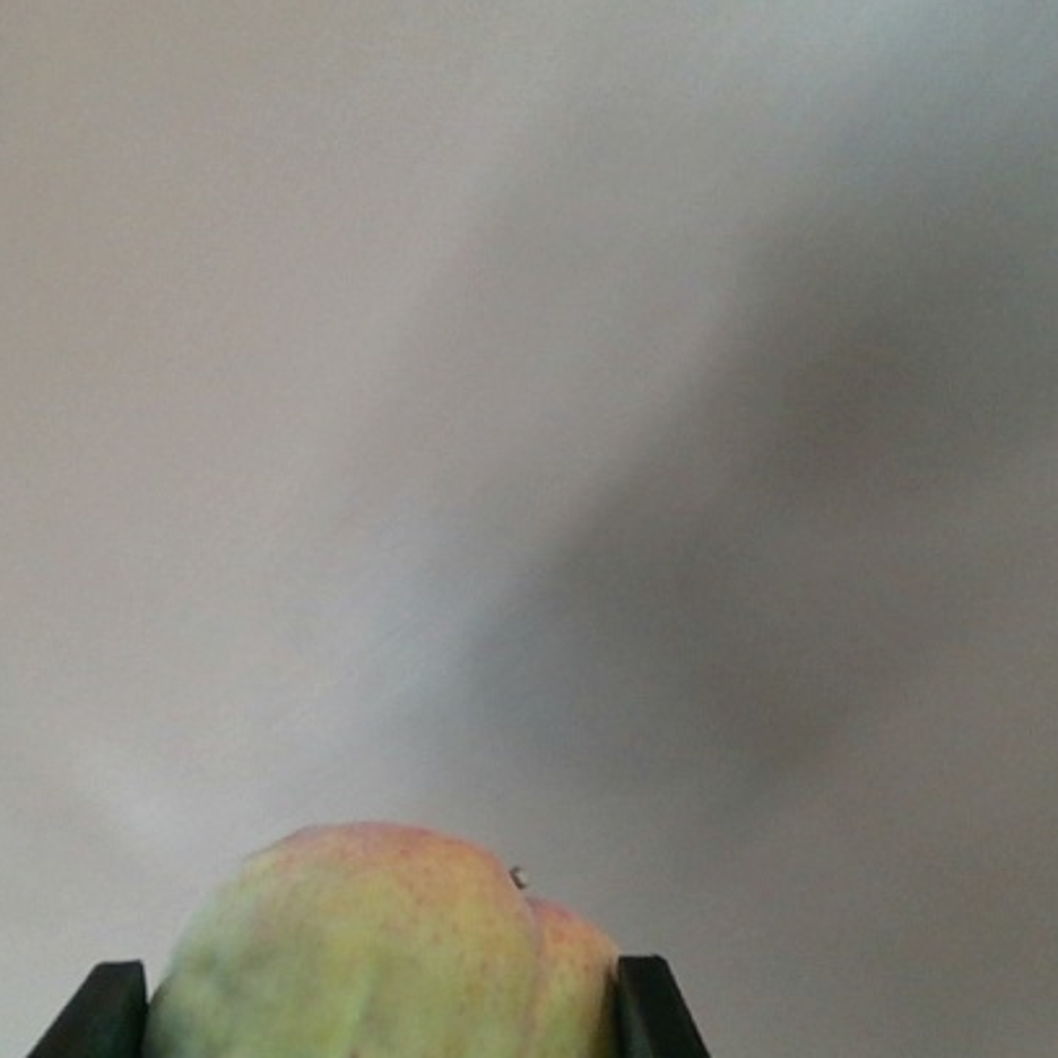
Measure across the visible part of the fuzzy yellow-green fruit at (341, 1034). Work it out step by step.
Physical size ≈ 6.4 cm
Edges: (146, 1034), (612, 1034)
Apparent size = 612 - 146 = 466 px
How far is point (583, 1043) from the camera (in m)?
0.133
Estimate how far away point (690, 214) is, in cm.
24.1
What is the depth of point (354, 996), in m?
0.125
